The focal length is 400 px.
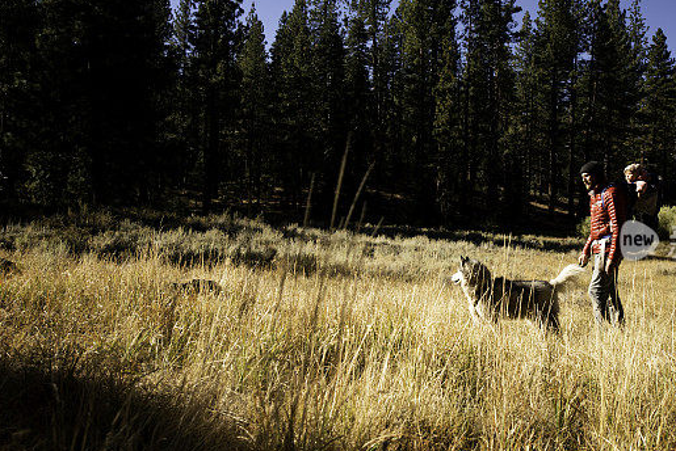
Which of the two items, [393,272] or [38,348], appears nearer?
[38,348]

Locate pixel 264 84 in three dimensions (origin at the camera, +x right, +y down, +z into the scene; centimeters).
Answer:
(-490, -992, 2973)

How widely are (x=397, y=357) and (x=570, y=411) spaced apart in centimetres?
121

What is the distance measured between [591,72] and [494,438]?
126ft

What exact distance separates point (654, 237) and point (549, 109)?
111 ft

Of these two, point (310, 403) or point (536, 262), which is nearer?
point (310, 403)

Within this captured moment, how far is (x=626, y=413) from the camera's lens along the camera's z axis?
2.14m

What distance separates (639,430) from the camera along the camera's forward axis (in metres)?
1.96

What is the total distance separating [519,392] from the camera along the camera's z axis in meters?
2.43

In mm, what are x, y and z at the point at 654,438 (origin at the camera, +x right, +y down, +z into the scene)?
(1769, 1190, 2000)

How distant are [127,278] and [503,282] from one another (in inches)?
164

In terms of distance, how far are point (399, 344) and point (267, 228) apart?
41.7ft

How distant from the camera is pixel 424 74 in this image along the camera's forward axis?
31.2 metres

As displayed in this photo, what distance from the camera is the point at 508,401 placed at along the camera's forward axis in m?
2.34

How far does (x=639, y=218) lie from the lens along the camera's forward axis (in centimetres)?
449

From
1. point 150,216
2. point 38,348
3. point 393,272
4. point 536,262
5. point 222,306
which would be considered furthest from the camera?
point 150,216

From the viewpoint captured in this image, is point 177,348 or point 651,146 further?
point 651,146

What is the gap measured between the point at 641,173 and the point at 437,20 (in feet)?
104

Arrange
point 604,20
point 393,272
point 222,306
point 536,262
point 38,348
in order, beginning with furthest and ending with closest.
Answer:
point 604,20
point 536,262
point 393,272
point 222,306
point 38,348

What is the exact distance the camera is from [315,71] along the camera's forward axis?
89.3ft

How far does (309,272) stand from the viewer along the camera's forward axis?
795 cm

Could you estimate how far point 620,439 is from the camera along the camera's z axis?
6.54ft

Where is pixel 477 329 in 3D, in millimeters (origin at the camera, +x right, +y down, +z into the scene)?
(1320, 978, 3596)
